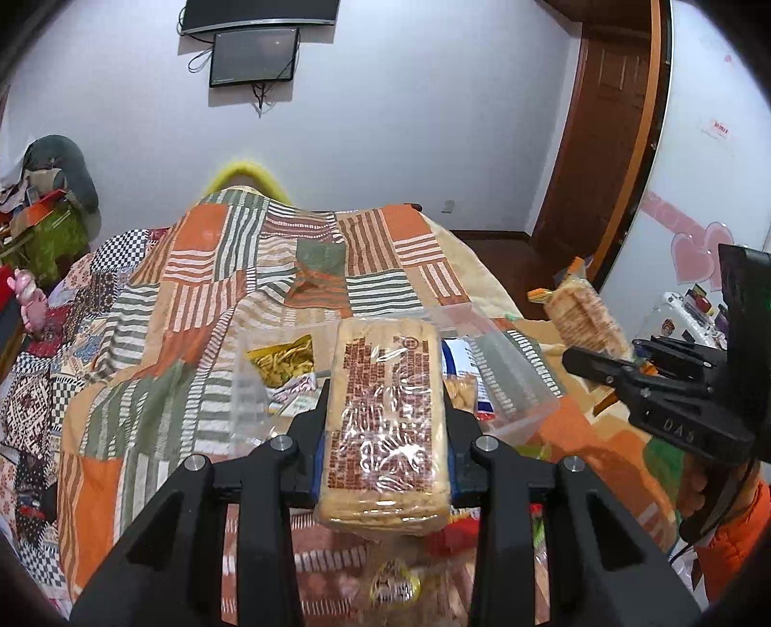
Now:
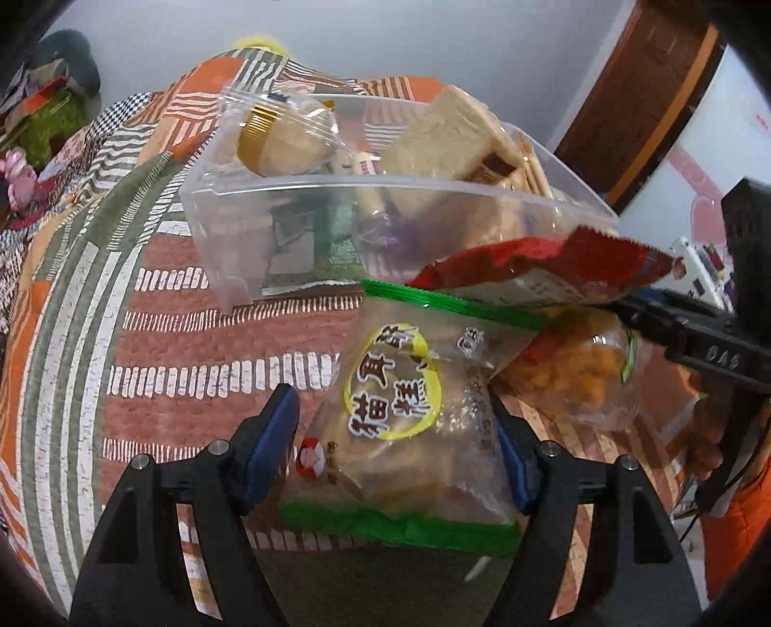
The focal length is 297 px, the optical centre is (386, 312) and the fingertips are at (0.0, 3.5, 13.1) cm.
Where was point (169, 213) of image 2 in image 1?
[200, 431]
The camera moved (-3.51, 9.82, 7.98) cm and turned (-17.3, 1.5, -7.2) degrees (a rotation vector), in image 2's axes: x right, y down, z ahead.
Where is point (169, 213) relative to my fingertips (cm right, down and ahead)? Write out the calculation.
Match in image 1: (200, 431)
Lens distortion: too large to triangulate
Depth by eye: about 17.8 cm
Right of the camera: about -17.0 cm
Down from the camera: about -7.8 cm
Offset = (right, down, depth) - fingertips = (-17.0, -7.8, 17.8) - (0.0, 3.5, 13.1) = (-17.0, -11.3, 4.7) cm
Between the fingers? no
